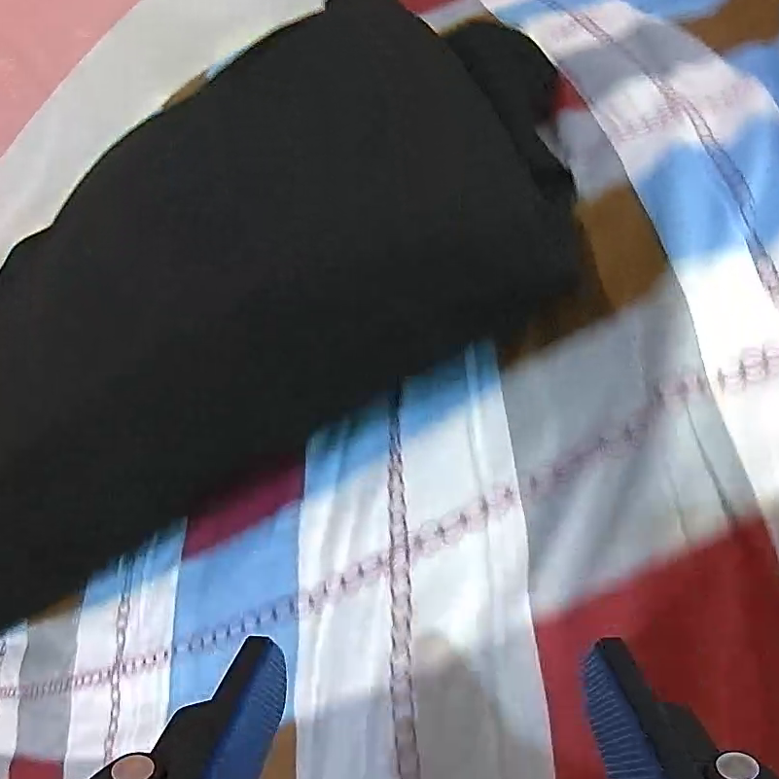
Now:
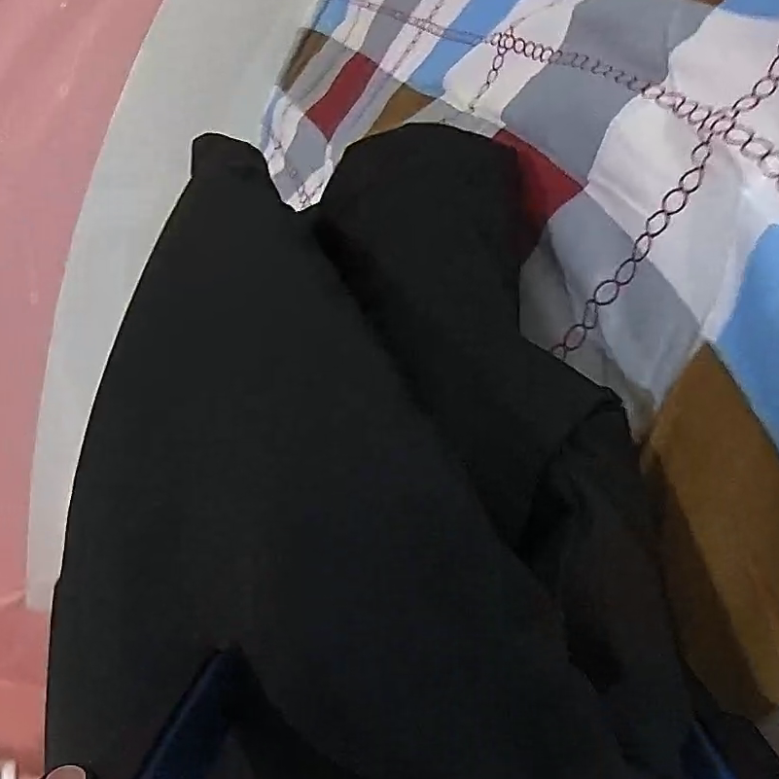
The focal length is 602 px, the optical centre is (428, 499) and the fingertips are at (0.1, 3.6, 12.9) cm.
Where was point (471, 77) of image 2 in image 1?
[544, 28]
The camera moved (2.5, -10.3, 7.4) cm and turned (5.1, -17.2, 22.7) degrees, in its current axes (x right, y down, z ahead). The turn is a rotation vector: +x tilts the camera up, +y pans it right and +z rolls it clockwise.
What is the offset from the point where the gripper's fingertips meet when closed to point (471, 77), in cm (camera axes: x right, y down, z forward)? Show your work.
Match in image 1: (544, 28)
Lens distortion: too large to triangulate
Depth: about 23.2 cm
Right of the camera: about 2.0 cm
Down from the camera: about -19.9 cm
From the fingertips = (right, down, depth) - fingertips = (2.0, -19.9, 23.2) - (0.1, 3.6, 12.9) = (1.9, -23.5, 10.3) cm
Between the fingers? no
